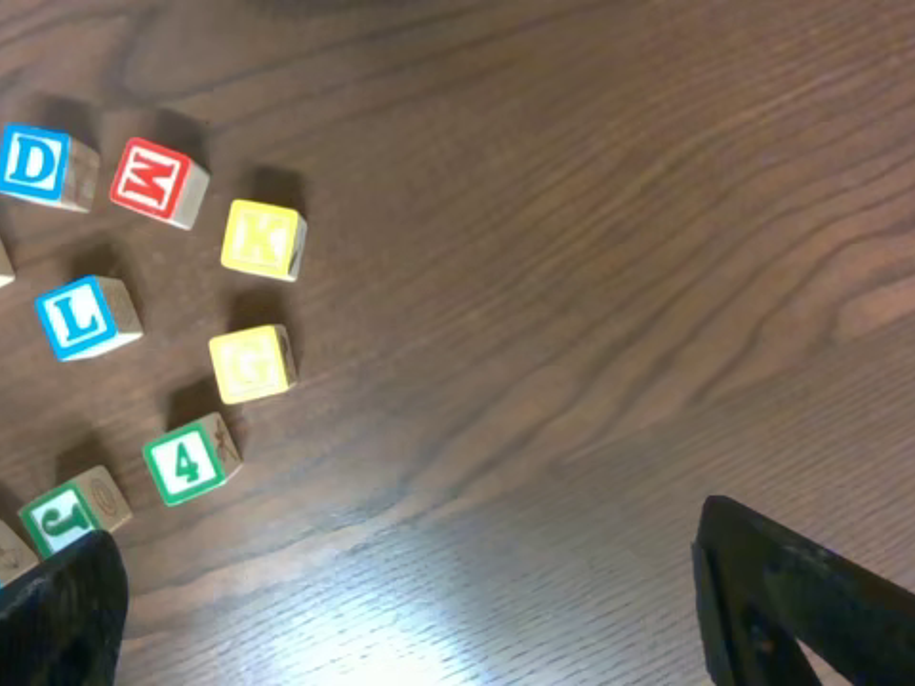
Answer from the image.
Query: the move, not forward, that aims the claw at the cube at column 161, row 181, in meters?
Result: 0.103 m to the left, 0.021 m up
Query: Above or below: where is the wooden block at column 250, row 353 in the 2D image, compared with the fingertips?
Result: Above
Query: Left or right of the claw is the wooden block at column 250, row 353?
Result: Left
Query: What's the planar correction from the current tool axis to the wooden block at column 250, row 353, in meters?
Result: 0.063 m to the left, 0.049 m down
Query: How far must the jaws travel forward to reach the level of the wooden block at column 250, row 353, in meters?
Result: Roughly 0.177 m
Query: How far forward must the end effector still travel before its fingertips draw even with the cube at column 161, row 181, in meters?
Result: Roughly 0.206 m
